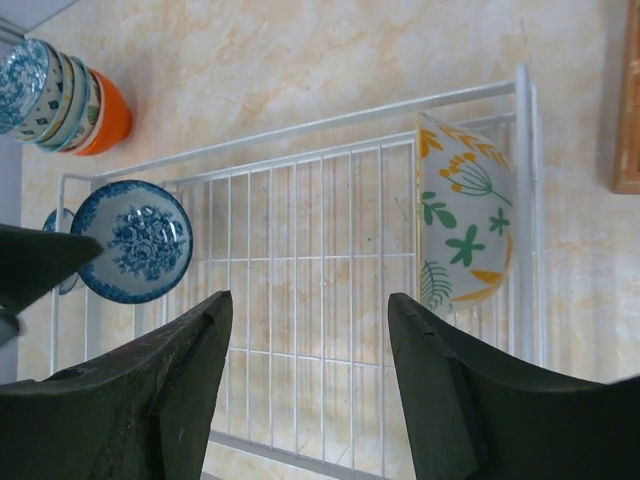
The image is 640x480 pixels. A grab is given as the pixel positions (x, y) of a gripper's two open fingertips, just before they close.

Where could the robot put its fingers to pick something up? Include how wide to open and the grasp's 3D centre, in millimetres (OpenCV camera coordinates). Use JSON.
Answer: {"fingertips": [[414, 221], [561, 201]], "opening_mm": 66, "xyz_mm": [77, -15, 184]}

